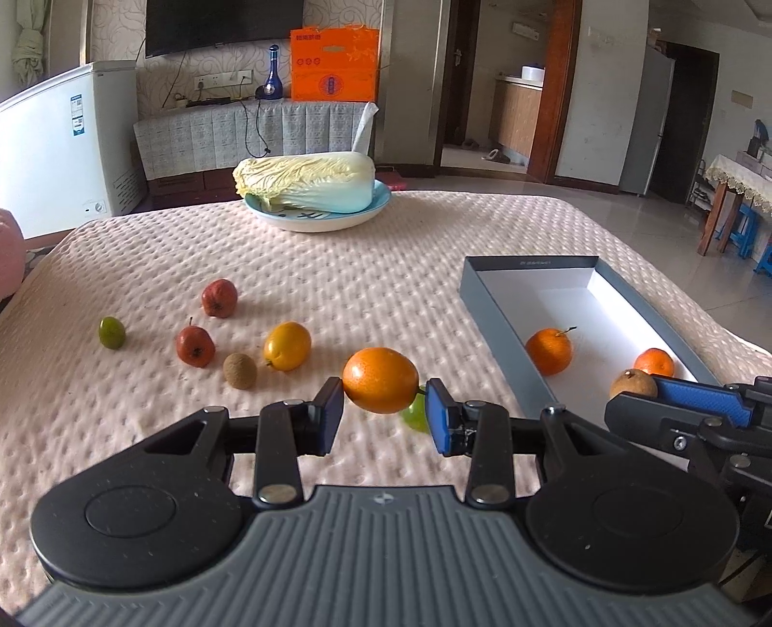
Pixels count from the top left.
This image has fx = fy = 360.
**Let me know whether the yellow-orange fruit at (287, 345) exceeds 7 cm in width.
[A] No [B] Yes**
[A] No

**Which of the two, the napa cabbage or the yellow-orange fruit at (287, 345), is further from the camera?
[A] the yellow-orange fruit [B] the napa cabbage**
[B] the napa cabbage

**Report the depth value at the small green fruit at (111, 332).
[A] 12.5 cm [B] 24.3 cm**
[B] 24.3 cm

